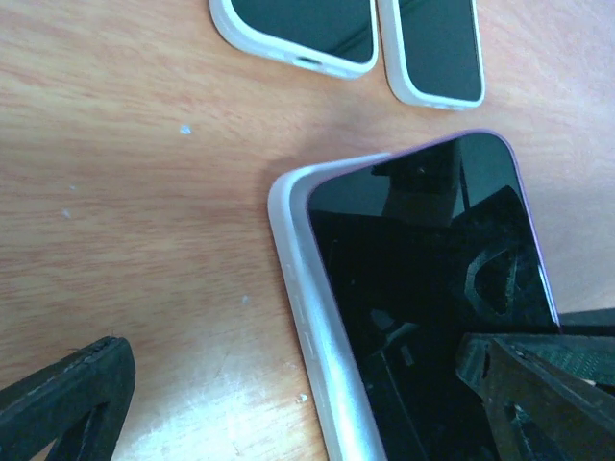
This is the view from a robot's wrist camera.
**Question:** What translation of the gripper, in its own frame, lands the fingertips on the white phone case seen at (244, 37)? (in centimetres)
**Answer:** 2.3 left, 7.5 up, 7.3 forward

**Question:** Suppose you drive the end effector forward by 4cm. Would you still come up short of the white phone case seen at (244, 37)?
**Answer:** yes

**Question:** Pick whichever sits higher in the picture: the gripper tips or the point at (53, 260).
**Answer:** the point at (53, 260)

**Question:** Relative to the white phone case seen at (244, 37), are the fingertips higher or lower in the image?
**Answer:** lower

